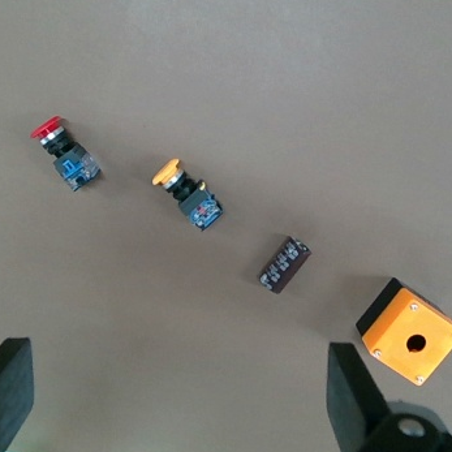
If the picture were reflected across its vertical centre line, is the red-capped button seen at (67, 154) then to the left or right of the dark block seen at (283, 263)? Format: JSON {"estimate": "right"}
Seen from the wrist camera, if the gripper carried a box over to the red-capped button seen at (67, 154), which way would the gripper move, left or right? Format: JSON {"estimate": "left"}
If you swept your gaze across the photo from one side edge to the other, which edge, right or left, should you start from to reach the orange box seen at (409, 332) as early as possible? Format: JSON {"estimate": "right"}
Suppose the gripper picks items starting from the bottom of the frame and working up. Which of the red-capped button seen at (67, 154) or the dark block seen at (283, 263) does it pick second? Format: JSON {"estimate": "the red-capped button"}
